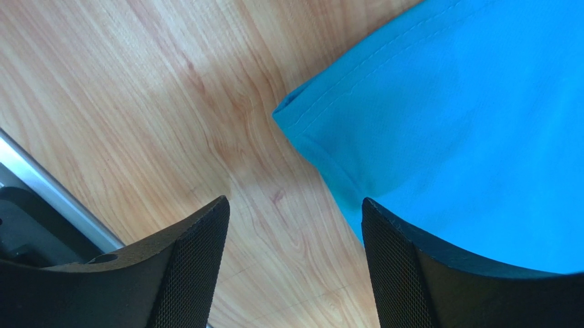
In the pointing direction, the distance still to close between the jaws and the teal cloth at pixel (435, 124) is 0.031 m.
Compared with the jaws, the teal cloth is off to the right.
